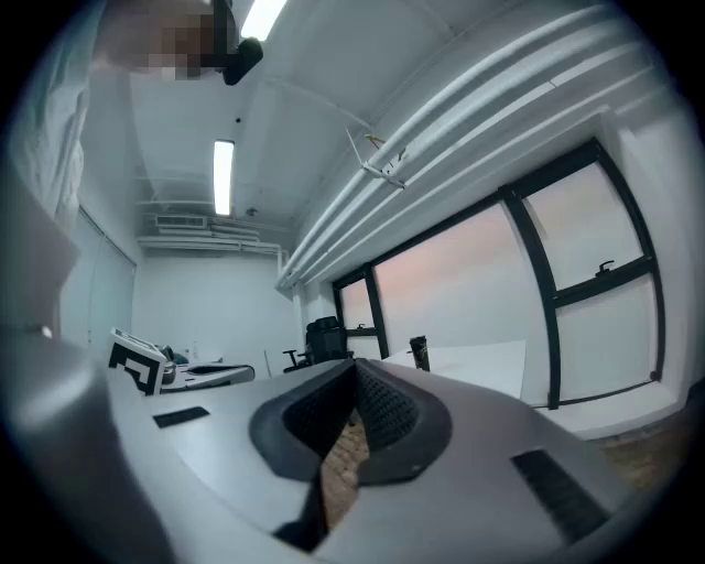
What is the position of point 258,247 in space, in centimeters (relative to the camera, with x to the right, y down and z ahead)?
(-178.5, -60.3, 281.3)

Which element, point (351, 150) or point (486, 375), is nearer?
point (486, 375)

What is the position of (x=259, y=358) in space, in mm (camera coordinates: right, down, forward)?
(-1712, 1410, 2603)

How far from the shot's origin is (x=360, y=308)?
230.4cm

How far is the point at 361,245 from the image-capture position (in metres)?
1.823

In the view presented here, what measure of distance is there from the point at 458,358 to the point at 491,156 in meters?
1.353

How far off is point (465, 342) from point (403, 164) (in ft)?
4.929

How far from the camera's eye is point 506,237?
101.4 centimetres

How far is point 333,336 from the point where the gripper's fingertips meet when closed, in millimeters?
2124

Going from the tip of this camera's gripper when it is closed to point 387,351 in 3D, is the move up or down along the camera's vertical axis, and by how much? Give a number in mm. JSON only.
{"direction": "down", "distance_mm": 818}

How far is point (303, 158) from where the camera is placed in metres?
1.827

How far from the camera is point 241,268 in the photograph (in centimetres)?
282.0

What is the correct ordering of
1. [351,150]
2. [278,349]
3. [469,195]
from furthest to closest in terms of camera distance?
[278,349] → [351,150] → [469,195]

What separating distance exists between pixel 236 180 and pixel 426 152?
237.9 cm

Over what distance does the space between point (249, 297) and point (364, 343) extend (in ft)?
7.240

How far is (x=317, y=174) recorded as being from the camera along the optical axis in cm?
213.6

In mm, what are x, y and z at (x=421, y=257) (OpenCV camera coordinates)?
(668, -230, 1616)

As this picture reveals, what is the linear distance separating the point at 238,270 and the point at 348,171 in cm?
257.8

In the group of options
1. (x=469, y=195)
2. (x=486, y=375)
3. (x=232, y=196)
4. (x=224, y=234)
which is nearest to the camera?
(x=486, y=375)

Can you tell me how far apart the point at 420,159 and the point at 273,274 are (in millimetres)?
3098

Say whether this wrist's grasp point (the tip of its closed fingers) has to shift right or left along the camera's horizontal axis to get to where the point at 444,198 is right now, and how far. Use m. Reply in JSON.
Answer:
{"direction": "right", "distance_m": 0.671}

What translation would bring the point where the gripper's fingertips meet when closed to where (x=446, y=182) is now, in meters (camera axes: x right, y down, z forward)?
(0.696, -0.789, 0.958)

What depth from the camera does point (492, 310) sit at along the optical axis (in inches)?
43.41

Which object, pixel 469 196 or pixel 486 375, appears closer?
pixel 486 375

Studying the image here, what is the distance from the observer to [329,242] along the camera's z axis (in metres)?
1.838

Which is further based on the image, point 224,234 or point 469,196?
point 224,234

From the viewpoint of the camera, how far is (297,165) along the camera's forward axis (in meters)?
1.919
